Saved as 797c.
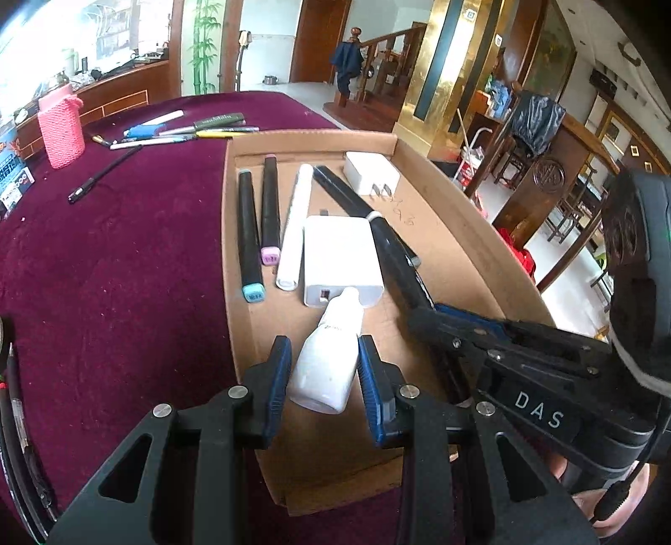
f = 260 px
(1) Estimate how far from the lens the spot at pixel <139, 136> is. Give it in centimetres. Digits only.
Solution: 29.3
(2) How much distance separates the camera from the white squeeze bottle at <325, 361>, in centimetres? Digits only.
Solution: 10.1
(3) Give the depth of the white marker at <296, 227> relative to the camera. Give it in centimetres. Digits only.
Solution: 18.9
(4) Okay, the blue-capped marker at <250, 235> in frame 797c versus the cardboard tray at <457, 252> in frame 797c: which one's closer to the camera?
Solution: blue-capped marker
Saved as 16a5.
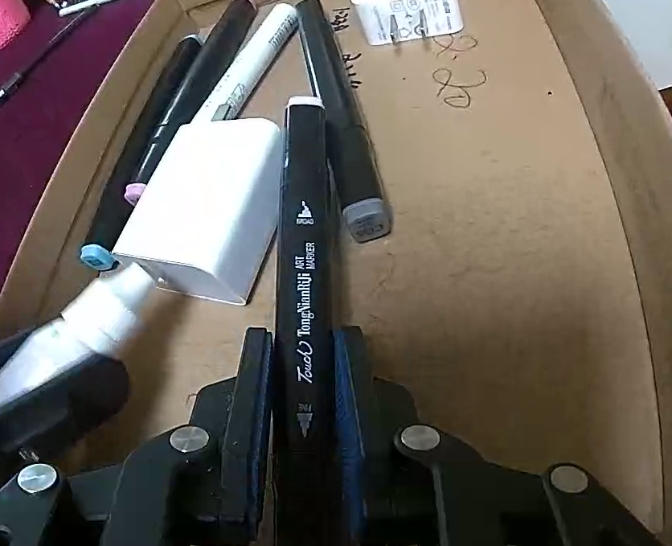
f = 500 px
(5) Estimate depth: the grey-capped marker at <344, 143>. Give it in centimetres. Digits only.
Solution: 15.9
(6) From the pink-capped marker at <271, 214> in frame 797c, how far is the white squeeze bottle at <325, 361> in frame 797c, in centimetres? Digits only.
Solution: 13.2
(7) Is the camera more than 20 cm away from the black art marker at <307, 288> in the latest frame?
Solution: no
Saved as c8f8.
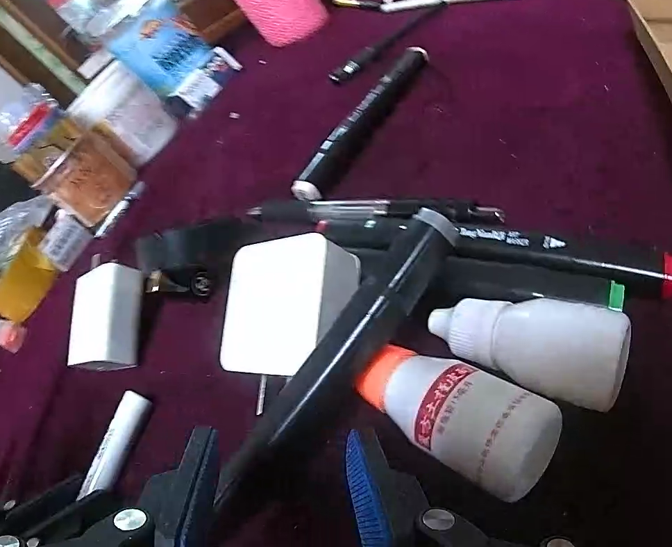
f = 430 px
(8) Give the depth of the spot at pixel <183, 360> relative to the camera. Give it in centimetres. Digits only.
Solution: 20.0
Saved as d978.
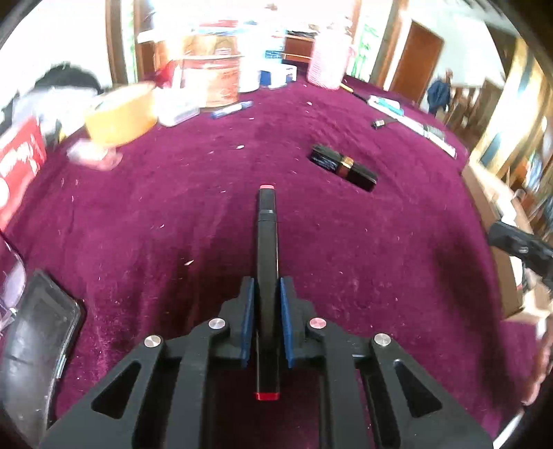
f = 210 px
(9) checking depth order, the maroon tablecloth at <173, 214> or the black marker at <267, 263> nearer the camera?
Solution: black marker
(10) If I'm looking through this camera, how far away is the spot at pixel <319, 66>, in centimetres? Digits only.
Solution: 35.4
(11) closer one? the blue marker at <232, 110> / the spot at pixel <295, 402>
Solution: spot at pixel <295, 402>
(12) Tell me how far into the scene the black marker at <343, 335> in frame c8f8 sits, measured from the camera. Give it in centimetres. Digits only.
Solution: 12.6
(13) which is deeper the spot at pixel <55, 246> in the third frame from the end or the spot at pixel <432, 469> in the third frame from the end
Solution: spot at pixel <55, 246> in the third frame from the end
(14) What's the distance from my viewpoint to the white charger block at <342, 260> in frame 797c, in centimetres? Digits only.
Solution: 15.7
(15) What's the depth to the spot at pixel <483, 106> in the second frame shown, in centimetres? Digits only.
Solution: 16.5
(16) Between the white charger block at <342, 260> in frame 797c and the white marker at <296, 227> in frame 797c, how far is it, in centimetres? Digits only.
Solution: 5.2
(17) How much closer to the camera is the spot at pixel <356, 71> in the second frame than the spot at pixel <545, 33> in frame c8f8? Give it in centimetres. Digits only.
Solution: 3.7
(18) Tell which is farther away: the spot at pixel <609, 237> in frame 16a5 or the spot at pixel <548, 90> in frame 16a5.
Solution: spot at pixel <548, 90> in frame 16a5
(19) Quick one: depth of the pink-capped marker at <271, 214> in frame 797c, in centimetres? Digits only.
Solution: 19.6
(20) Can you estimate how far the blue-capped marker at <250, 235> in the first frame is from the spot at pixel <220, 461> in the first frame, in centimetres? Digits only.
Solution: 15.4
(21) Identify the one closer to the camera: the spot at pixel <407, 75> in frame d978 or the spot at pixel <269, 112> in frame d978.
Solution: spot at pixel <269, 112> in frame d978
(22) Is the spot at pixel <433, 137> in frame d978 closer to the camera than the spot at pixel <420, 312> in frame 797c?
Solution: no
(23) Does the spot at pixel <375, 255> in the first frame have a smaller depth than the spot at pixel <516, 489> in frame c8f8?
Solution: no
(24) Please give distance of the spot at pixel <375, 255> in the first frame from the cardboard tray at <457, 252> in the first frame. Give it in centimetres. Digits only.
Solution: 10.7
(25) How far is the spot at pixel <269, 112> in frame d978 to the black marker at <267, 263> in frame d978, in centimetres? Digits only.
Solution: 23.1
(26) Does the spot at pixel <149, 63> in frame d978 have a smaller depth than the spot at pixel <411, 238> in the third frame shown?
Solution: no
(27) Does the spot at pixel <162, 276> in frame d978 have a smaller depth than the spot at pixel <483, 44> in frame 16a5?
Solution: yes
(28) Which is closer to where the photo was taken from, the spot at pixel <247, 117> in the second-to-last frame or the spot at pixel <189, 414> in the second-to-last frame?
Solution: spot at pixel <189, 414> in the second-to-last frame
